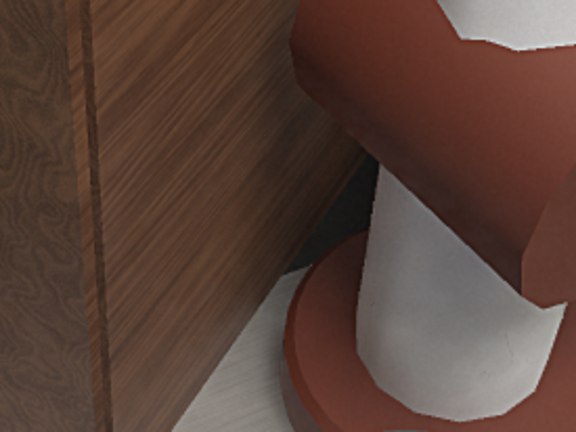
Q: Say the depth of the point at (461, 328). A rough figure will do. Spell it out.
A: fifty centimetres
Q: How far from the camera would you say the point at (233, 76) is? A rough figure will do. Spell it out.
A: forty-seven centimetres
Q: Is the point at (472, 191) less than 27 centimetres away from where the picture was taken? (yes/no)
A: no
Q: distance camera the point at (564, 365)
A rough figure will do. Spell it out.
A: fifty-seven centimetres
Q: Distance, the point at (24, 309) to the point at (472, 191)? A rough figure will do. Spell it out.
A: sixteen centimetres
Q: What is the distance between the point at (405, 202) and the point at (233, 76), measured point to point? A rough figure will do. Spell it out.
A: eight centimetres
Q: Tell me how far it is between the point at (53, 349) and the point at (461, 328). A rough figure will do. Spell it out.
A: fifteen centimetres
